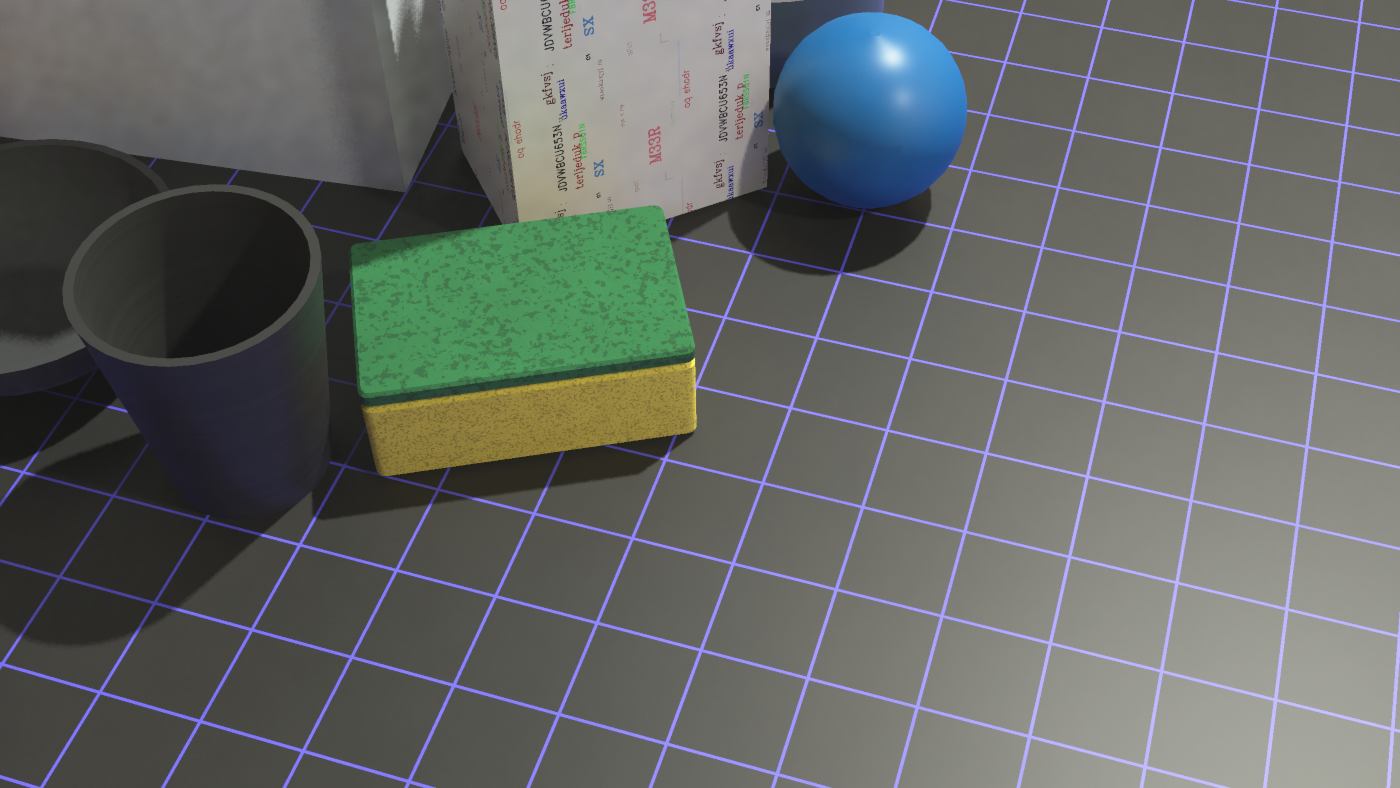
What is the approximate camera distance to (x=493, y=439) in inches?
21.95

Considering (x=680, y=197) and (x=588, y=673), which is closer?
(x=588, y=673)

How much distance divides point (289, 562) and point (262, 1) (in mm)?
190

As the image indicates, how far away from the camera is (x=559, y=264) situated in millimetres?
567

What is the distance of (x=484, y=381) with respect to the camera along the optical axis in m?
0.537

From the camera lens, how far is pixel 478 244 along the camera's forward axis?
1.882 feet

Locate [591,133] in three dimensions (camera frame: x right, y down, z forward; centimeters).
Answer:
(-3.6, -8.6, 59.3)

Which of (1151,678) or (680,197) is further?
(680,197)

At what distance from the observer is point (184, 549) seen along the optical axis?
547 mm

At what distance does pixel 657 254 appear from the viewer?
57.0 cm

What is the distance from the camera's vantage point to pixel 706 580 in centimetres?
53.7

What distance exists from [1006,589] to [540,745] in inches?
5.72

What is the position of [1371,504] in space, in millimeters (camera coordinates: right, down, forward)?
(207, 34, 553)

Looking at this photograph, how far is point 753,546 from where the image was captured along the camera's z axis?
1.788ft

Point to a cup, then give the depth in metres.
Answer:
(206,300), 0.554 metres

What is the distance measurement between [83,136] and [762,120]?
9.94 inches

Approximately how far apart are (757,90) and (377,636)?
226 millimetres

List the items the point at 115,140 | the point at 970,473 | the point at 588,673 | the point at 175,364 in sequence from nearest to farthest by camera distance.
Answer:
the point at 175,364 < the point at 588,673 < the point at 970,473 < the point at 115,140
